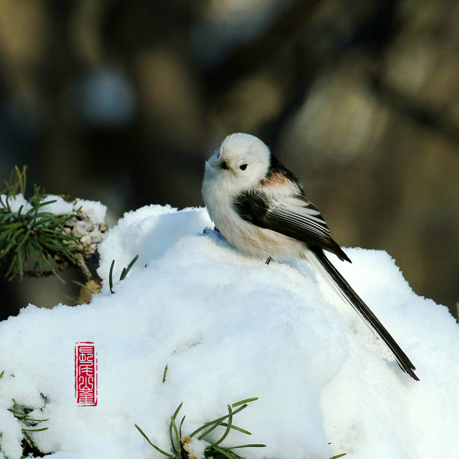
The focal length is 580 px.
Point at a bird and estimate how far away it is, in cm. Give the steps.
Pixel: (277, 220)
Edges: (215, 152), (418, 380)
Size in pixels = √((418 − 215)² + (380 − 152)²) = 305 px
Physical size ≈ 13.5 cm
Depth = focal length × physical size / size in pixels = 580 × 13.5 / 305 = 25.7 cm
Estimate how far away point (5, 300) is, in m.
0.315
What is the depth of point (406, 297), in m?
0.261
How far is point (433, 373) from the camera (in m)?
0.223
